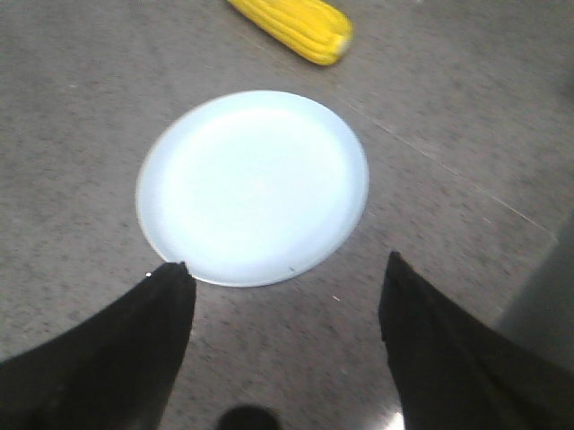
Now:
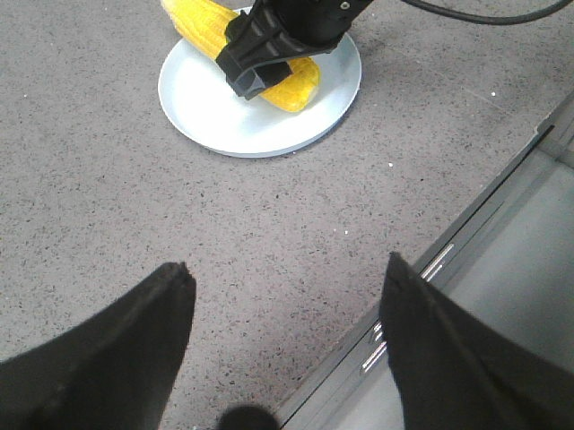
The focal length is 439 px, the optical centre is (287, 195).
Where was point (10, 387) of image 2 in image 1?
on the gripper
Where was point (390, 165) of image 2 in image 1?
hidden
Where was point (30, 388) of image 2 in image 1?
on the gripper
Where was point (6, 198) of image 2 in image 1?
out of view
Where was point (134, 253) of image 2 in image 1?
hidden
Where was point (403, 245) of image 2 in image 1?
hidden
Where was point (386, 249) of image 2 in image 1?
hidden
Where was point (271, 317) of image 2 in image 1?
out of view
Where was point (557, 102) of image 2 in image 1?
out of view
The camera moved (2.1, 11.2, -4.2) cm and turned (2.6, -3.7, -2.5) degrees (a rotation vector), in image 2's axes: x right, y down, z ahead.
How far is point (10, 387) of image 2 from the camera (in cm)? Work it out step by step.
Same point in image 1: it moves with the camera, so can't triangulate
Depth by eye ≈ 6.4 cm
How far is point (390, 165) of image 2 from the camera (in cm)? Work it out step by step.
Same point in image 1: hidden, so can't triangulate
Depth by eye ≈ 35.6 cm
